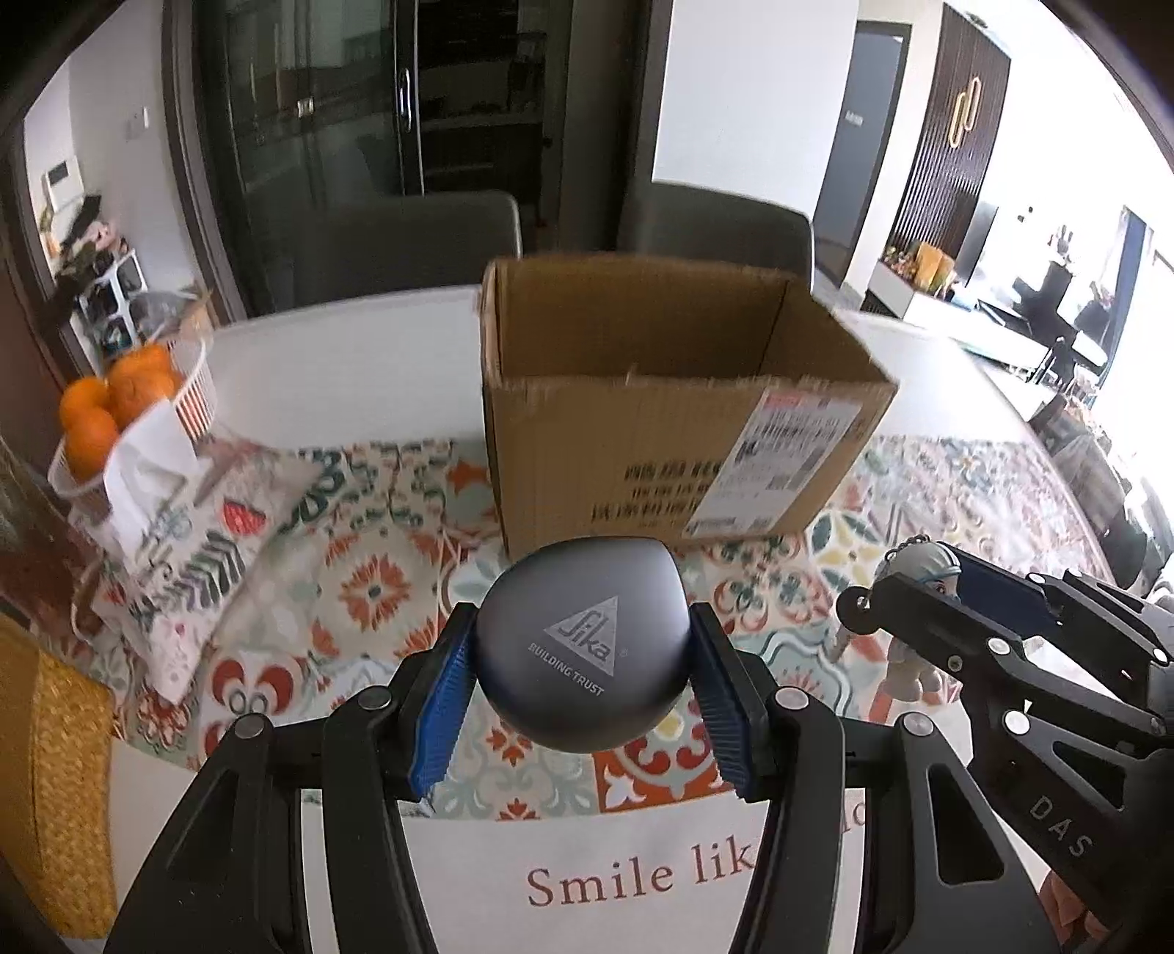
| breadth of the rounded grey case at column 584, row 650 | 5.2 cm. |
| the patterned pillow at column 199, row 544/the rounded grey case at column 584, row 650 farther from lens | The patterned pillow. |
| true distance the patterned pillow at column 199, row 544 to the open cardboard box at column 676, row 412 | 32.7 cm. |
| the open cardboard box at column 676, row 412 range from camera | 21.1 cm. |
